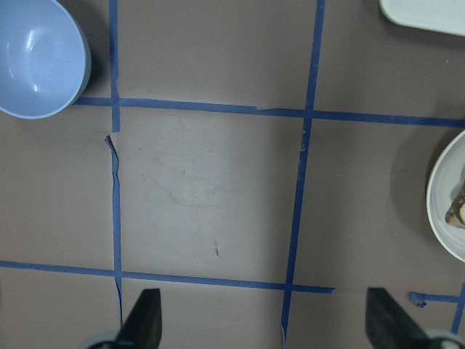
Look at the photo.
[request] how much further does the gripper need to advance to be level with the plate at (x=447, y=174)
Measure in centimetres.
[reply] 26.3cm
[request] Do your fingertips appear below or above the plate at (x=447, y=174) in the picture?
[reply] below
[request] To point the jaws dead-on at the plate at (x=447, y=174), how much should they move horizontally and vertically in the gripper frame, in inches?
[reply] right by 9.8in, up by 1.2in
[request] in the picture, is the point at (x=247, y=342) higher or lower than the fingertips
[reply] lower
